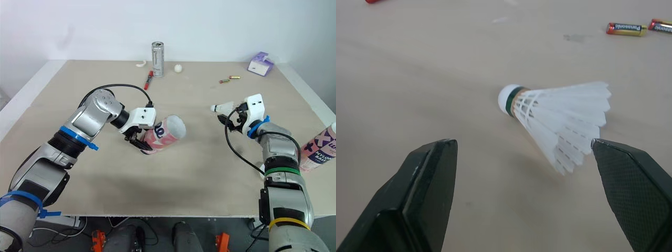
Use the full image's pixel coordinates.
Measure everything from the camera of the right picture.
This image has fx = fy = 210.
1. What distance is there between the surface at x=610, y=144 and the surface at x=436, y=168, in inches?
About 2.8 inches
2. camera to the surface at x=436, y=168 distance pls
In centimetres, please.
About 6.9 centimetres
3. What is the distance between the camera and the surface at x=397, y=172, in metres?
About 0.064 metres
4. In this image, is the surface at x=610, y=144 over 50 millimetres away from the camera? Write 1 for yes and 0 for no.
1
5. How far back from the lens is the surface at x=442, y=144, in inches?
About 3.2 inches
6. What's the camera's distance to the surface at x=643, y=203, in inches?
About 2.6 inches
